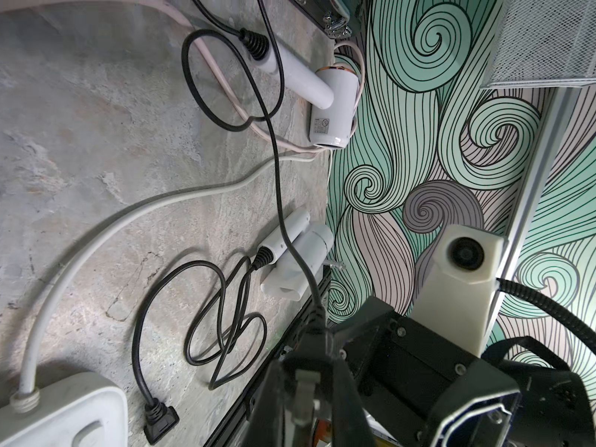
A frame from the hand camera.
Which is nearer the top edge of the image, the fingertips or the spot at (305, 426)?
the fingertips
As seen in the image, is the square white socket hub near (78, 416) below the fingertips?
yes
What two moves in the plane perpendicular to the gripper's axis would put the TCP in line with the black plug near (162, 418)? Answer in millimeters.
132 to the left; 159 down
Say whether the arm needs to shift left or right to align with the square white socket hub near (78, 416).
left
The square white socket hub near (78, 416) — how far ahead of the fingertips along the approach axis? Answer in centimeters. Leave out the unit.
2.7
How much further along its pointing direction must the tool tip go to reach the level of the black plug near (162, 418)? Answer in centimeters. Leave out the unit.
6.8
